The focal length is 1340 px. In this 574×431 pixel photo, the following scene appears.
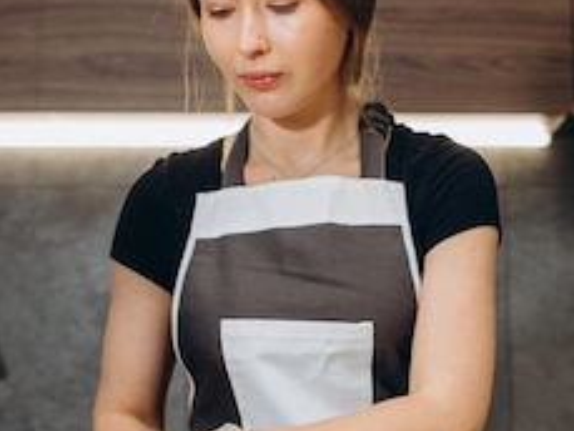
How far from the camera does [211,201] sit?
5.34 ft

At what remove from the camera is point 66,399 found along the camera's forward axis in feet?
8.37

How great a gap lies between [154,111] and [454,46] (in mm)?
528

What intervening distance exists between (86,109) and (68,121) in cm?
10

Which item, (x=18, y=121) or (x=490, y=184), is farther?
(x=18, y=121)

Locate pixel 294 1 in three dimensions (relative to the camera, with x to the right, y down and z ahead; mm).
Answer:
(8, -235, 1460)

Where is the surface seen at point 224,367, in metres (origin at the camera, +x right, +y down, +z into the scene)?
(-0.07, 0.17, 1.57)

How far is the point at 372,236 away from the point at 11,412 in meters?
1.21

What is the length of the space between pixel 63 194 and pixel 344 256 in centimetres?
116

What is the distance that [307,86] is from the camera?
1.50 metres

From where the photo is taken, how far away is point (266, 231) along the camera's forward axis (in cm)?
160

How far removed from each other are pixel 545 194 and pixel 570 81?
1.14ft

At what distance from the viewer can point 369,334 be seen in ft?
5.00

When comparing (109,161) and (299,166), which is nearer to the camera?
(299,166)

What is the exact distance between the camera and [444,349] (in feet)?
4.44

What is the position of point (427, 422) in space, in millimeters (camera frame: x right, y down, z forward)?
(134, 196, 1278)

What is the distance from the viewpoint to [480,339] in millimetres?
1363

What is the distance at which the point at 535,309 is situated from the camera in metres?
2.57

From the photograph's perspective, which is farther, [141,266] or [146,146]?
[146,146]

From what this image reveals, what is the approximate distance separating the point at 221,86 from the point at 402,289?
86 cm

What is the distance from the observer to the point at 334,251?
1.56 metres
